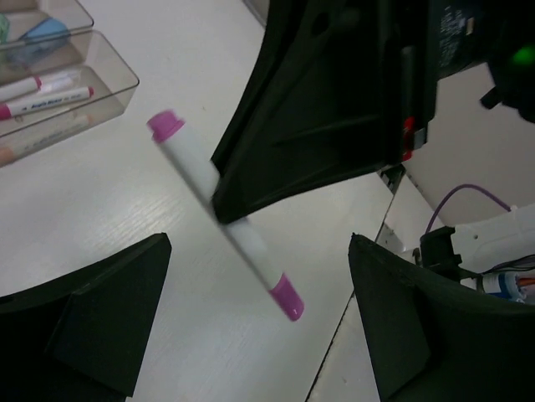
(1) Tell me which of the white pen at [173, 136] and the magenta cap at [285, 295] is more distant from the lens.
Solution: I think the magenta cap.
